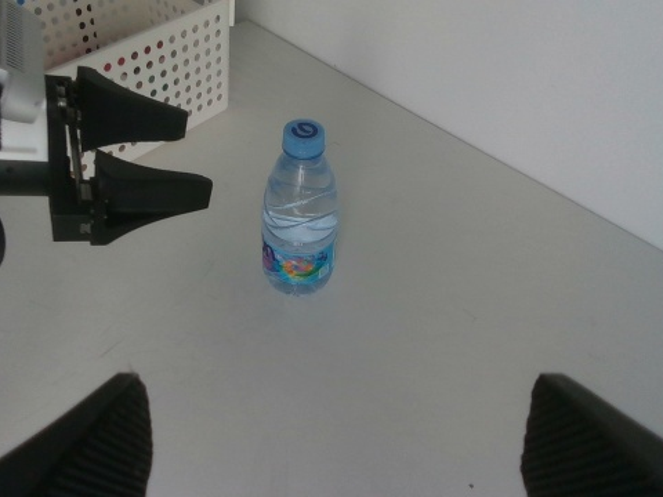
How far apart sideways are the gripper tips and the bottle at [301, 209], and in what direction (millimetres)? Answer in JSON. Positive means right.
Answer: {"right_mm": -11}
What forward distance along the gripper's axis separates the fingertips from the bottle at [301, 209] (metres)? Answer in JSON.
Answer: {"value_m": 0.352}
